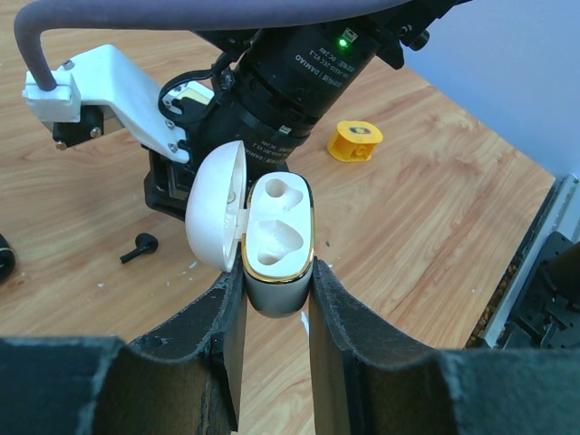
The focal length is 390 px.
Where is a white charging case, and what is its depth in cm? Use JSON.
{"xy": [272, 224], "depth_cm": 12.9}
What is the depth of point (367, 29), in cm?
18.1
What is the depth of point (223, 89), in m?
0.213
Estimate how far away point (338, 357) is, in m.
0.075
